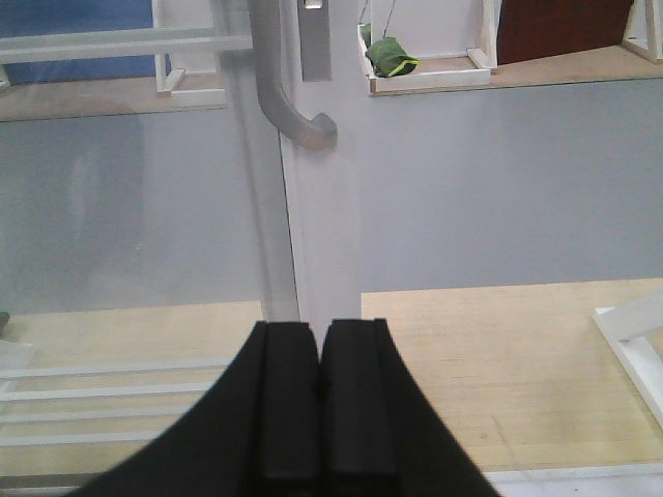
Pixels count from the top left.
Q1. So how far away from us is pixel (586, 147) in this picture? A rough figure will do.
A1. 7 ft

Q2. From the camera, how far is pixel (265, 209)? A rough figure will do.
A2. 2 ft

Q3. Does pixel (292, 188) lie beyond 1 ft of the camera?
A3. yes

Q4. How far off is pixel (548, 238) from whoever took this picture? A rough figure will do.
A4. 5 ft

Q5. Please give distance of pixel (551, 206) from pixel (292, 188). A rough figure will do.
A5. 5 ft

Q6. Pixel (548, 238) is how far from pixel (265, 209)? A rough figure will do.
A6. 4 ft

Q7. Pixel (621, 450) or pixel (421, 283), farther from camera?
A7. pixel (421, 283)

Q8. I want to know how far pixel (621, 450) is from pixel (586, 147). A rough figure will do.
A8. 5 ft

